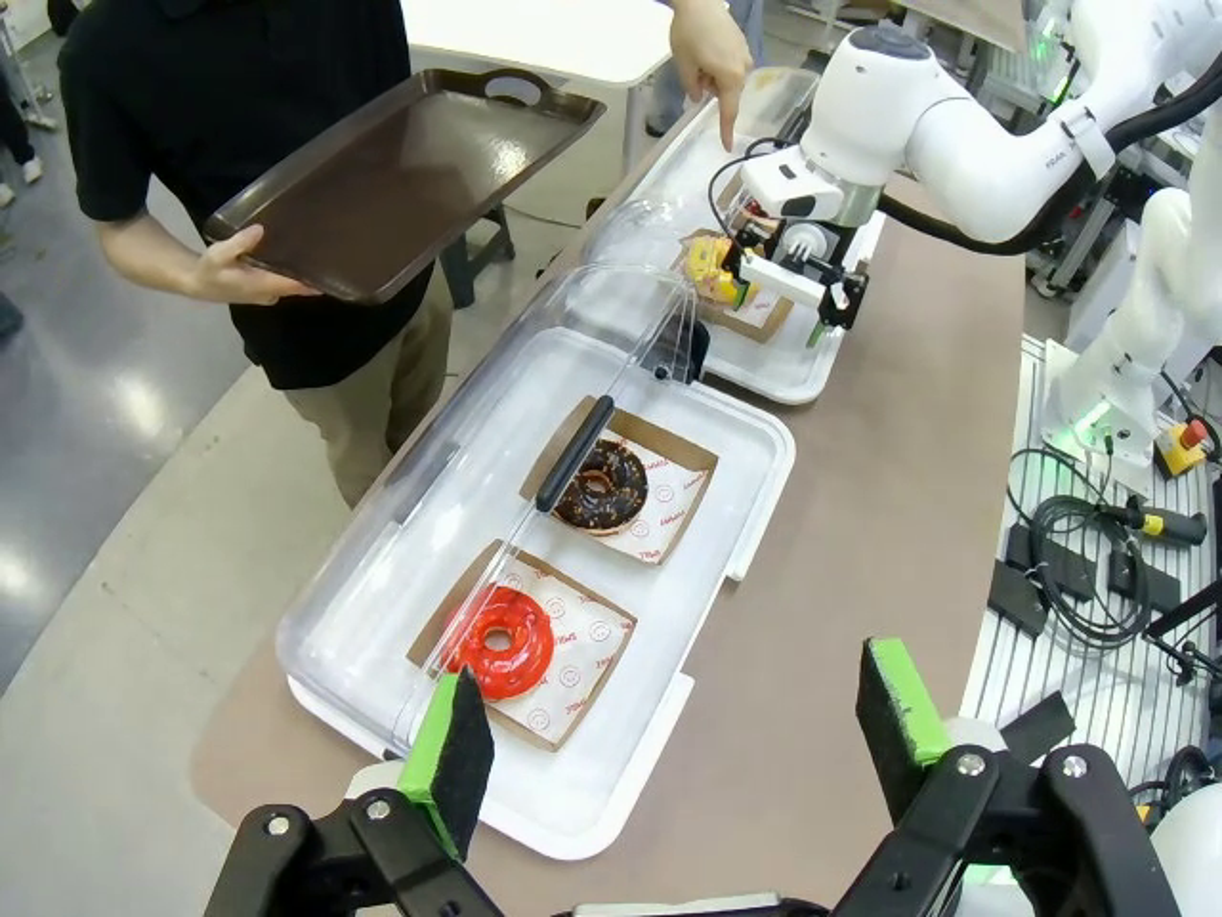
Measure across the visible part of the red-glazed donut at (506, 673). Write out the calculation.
True size ≈ 7.5 cm
Edges: (467, 629), (549, 666)
Size in the image = √((549 − 467)² + (666 − 629)²) = 90 px
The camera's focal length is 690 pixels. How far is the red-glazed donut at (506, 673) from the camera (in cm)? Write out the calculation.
Distance = focal length × true size ÷ size in the image = 690 × 7.5 ÷ 90 = 57.5 cm
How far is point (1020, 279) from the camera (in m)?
1.05
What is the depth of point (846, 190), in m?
0.54
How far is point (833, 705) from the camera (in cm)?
58.4
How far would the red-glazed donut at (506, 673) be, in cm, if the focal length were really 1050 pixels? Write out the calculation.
Distance = focal length × true size ÷ size in the image = 1050 × 7.5 ÷ 90 = 87.5 cm
